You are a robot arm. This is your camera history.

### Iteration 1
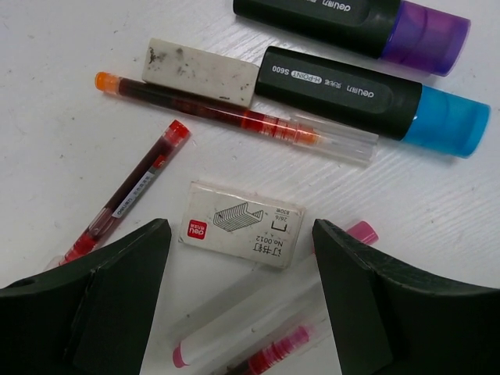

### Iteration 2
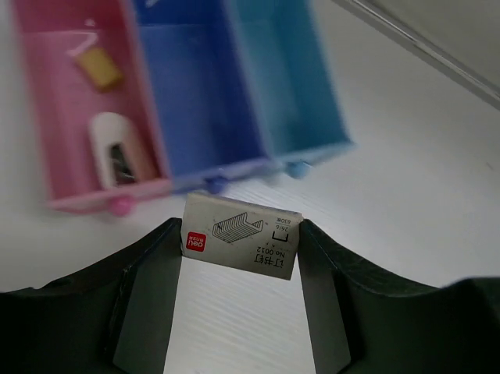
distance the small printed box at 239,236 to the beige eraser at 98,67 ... 217mm
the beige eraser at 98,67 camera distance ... 259mm
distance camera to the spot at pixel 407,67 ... 381mm
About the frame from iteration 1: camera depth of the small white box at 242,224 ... 156mm
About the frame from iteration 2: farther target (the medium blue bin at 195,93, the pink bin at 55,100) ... The medium blue bin
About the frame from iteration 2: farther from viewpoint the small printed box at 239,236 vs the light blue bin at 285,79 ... The light blue bin
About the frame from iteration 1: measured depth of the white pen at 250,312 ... 159mm
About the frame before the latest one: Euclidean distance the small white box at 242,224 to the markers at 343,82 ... 83mm
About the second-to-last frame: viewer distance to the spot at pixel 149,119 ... 157mm
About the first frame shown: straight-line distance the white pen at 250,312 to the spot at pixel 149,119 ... 113mm
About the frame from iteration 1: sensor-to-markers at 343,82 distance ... 138mm
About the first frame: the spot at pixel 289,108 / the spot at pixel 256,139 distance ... 22mm
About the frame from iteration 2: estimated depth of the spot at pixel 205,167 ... 283mm
